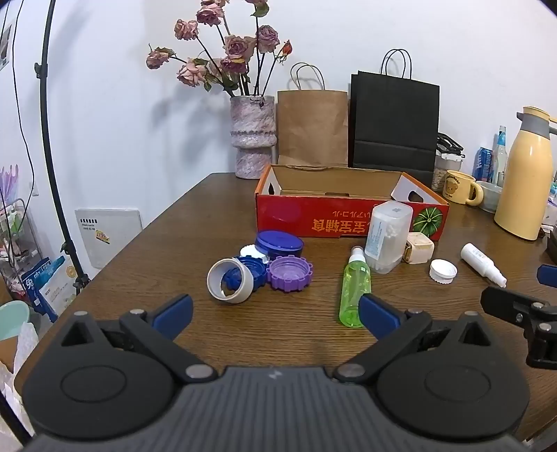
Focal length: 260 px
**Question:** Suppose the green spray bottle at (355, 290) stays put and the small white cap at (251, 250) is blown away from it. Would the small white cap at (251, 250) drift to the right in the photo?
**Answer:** no

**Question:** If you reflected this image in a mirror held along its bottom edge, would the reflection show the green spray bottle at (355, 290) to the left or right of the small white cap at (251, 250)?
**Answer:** right

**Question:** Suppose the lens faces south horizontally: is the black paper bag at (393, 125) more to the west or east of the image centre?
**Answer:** west

